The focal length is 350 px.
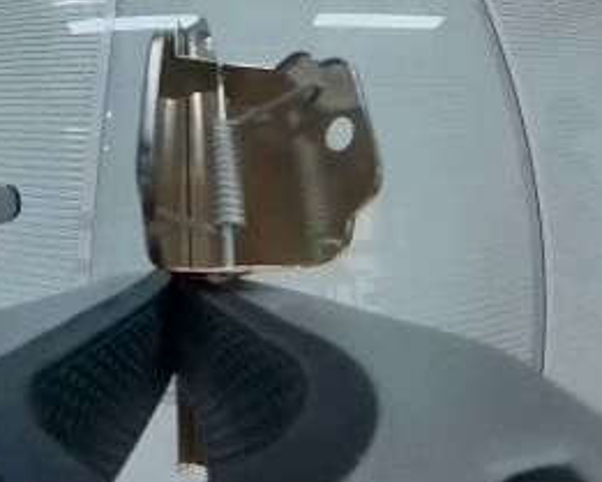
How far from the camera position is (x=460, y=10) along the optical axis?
91.5 cm

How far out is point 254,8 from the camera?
78.0 cm

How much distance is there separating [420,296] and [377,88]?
1.603 ft

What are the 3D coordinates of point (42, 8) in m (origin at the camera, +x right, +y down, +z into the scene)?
(-0.699, -0.618, 0.631)

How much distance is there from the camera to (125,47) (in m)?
0.69

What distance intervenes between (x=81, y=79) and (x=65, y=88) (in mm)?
49

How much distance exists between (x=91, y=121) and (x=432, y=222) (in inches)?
32.71

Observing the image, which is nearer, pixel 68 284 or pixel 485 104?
pixel 68 284

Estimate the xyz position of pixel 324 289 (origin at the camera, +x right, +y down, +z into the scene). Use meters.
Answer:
(0.048, 0.101, 0.794)

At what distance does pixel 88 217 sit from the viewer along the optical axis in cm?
67.8

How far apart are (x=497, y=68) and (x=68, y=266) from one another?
47.89 inches

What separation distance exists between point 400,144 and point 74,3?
3.124ft

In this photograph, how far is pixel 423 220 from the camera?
2.796 feet

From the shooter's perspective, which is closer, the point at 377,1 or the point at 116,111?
the point at 116,111

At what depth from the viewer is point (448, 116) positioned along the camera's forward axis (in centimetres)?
87.9

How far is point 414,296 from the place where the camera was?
0.84m

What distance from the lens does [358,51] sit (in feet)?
2.75

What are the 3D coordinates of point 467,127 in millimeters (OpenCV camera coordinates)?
(436, -256, 890)

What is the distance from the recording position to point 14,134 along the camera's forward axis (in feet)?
2.07

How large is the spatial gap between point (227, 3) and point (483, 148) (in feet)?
2.52

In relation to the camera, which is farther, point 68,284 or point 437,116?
point 437,116
